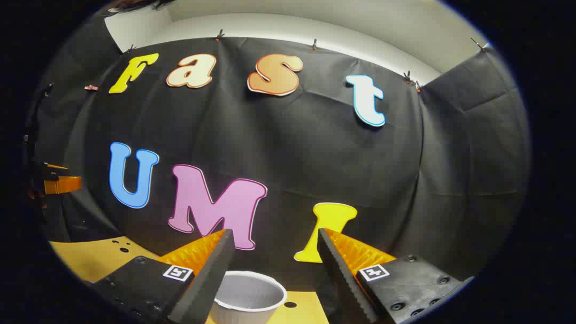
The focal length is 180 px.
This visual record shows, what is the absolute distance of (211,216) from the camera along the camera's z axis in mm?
553

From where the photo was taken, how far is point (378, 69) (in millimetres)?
629

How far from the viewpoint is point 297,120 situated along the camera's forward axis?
0.576m

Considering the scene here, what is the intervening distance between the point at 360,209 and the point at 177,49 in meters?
1.213

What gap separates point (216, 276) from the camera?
0.079 meters

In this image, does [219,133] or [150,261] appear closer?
[150,261]

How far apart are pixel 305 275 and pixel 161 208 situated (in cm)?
66.7

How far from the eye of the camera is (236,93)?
0.583 metres

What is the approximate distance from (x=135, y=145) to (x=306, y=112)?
753 mm

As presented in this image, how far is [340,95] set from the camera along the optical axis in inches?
23.39

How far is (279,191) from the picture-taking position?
1.868 ft

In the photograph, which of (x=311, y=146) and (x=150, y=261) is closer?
(x=150, y=261)

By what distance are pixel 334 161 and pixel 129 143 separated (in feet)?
2.903

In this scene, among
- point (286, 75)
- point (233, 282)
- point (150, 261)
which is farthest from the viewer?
point (286, 75)

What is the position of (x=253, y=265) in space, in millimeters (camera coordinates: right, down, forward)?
(-127, 469, 551)

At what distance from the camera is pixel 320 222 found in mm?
567

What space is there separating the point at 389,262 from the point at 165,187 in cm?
71.7

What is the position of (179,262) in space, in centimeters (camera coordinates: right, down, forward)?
(-6.5, 7.2, 7.3)

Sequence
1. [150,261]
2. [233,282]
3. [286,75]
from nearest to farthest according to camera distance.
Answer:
[150,261]
[233,282]
[286,75]

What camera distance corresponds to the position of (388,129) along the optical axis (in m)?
0.598

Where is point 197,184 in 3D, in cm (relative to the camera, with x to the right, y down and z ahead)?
(-32.4, 9.6, 55.2)

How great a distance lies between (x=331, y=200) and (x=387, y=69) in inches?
29.92
